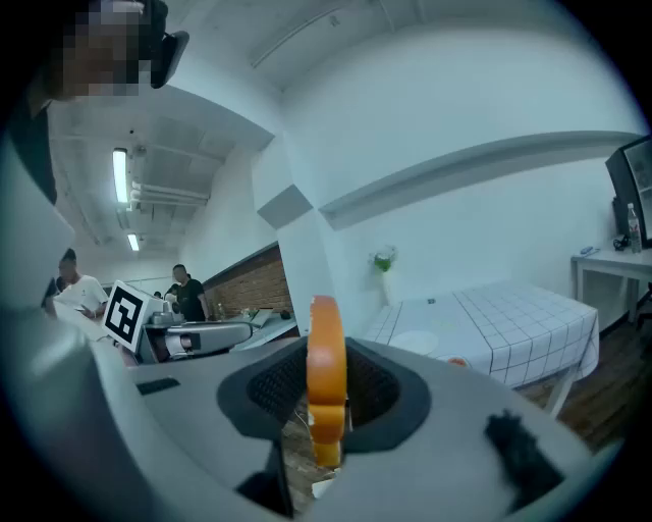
Operator: Which is the far one, the spot at (327,377) or the spot at (416,343)?
Robot: The spot at (416,343)
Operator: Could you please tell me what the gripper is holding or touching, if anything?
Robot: The gripper appears to be holding an orange, curved object upright between its dark jaws.
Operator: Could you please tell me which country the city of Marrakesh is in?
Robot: Marrakesh is in Morocco.
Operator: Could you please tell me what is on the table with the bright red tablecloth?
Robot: The tablecloth is white with dark grid lines, not red.
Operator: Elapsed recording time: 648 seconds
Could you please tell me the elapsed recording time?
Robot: The elapsed recording time is 648 seconds.
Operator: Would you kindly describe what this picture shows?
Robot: A fisheye view from a gripper shows a white-walled room with a table covered by a checked cloth, a few people on the left, and ceiling lights overhead.
